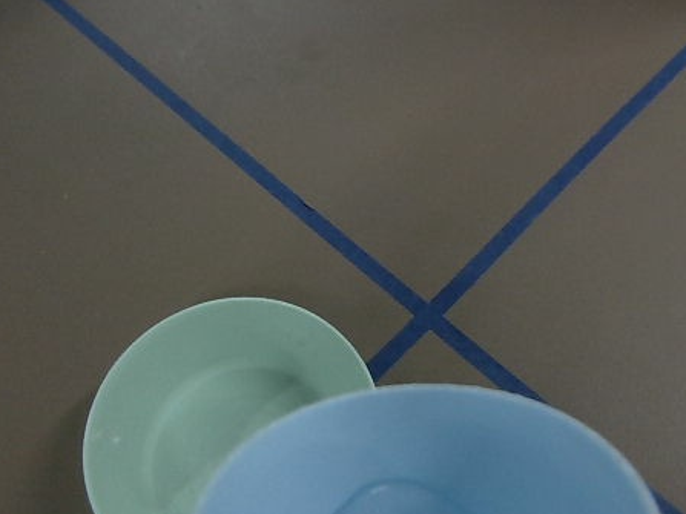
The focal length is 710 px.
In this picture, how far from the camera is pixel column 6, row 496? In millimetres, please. 320
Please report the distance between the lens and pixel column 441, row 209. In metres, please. 0.386
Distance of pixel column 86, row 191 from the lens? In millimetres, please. 395
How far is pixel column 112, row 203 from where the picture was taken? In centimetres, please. 39.1
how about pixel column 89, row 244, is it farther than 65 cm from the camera nope
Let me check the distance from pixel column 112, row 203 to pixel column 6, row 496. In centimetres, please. 15.5
